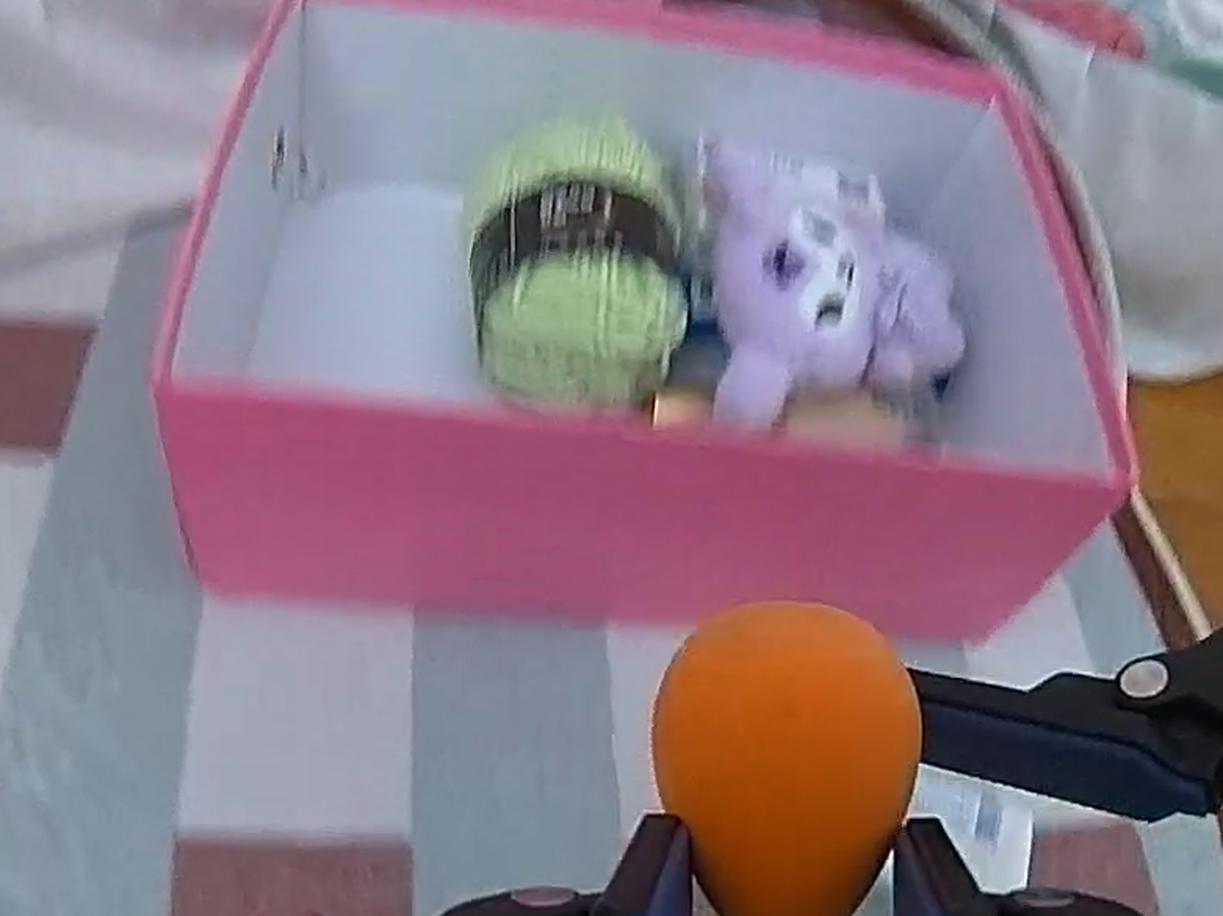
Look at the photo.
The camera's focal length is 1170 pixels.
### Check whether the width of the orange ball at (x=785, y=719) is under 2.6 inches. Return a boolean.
True

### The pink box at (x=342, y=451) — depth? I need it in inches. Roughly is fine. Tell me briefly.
11 inches.

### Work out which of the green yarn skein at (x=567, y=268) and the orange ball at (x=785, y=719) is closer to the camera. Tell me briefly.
Pretty sure it's the orange ball.

